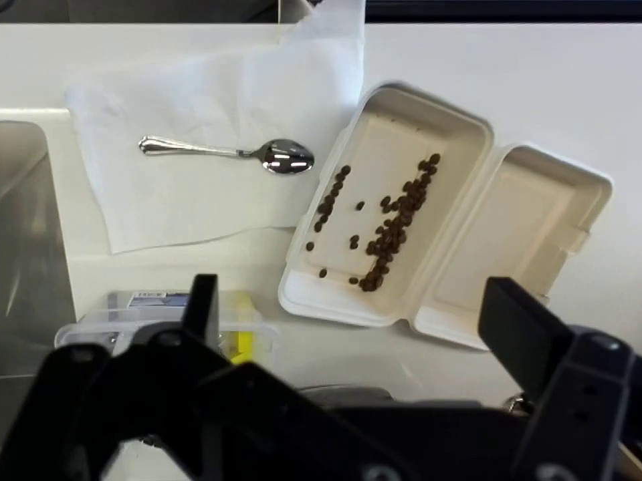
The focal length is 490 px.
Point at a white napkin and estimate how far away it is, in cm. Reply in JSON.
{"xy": [235, 99], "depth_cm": 46.9}
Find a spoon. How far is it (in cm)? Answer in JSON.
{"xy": [286, 157], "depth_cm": 48.4}
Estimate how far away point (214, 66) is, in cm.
45.7
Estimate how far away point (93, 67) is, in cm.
45.2
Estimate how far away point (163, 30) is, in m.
0.445
